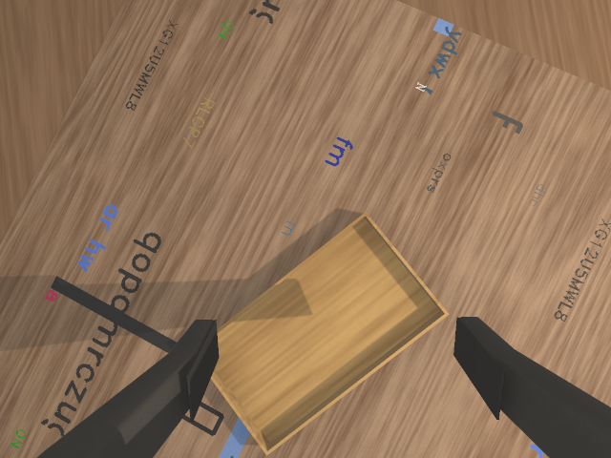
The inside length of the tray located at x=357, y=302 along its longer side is 4 inches.
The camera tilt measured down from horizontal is 85 deg.
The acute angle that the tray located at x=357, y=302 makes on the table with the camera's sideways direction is 38 deg.
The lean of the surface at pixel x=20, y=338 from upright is 90 deg.
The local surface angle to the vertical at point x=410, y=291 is 90 deg.
